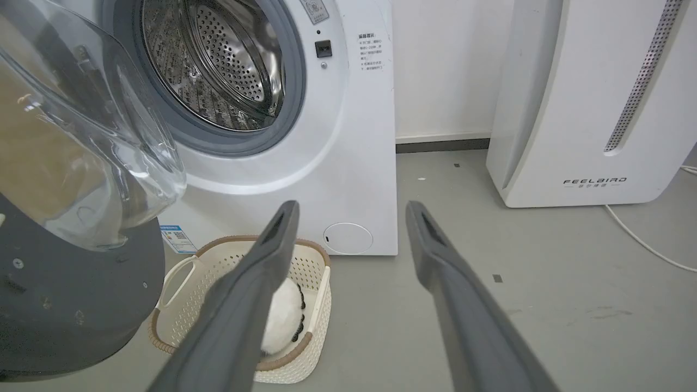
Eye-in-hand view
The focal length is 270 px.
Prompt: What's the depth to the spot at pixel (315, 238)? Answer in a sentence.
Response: The camera is separated from the spot at pixel (315, 238) by 61.8 cm.

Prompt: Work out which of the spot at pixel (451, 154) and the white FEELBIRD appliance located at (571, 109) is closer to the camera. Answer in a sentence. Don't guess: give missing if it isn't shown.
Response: From the camera's viewpoint, the closer of the spot at pixel (451, 154) and the white FEELBIRD appliance located at (571, 109) is the white FEELBIRD appliance located at (571, 109).

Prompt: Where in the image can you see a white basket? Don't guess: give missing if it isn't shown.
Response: (313, 262)

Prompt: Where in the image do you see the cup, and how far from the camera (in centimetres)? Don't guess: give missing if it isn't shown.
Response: missing

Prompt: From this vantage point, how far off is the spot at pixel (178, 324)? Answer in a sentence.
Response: Measured from the camera, the spot at pixel (178, 324) is 48.2 cm away.

